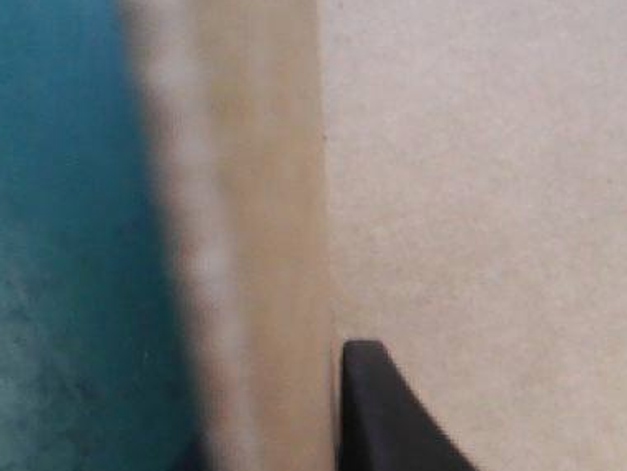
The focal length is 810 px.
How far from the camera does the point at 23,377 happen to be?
176 mm

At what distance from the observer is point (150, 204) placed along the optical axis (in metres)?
0.172

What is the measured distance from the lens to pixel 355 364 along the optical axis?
108 mm

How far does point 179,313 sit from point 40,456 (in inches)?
1.71

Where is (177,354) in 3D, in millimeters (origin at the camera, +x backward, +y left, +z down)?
(-179, 30, 26)

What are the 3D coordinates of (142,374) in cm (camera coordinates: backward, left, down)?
(-17.9, 3.7, 3.0)

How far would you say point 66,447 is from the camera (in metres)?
0.180

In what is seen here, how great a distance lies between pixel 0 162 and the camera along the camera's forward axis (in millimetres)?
166

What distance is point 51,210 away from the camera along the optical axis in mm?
170

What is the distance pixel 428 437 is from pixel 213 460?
23 mm

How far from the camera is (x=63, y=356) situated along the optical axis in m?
0.176

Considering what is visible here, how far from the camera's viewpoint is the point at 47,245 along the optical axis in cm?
17.1

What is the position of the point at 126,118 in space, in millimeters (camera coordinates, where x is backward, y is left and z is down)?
(-167, 39, -24)

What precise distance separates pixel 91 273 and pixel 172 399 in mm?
33

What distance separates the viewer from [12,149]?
0.166 m
